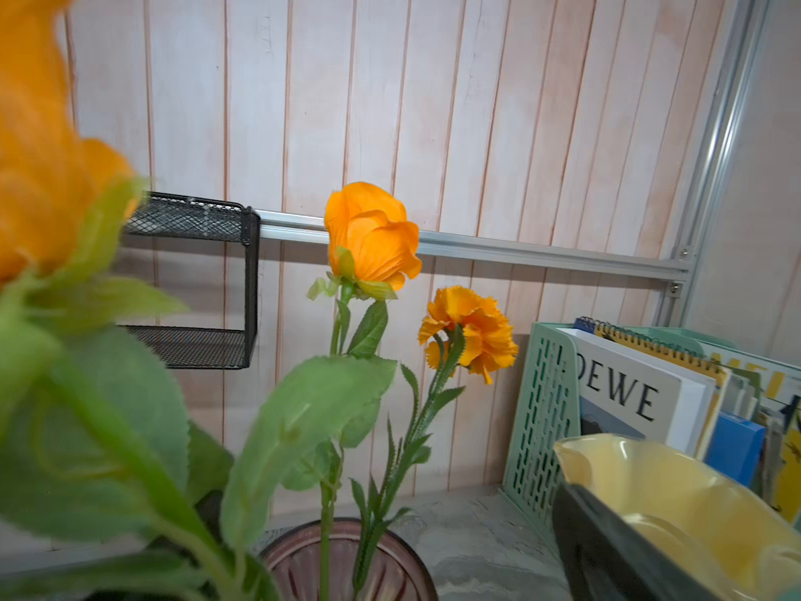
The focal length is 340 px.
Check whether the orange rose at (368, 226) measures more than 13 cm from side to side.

no

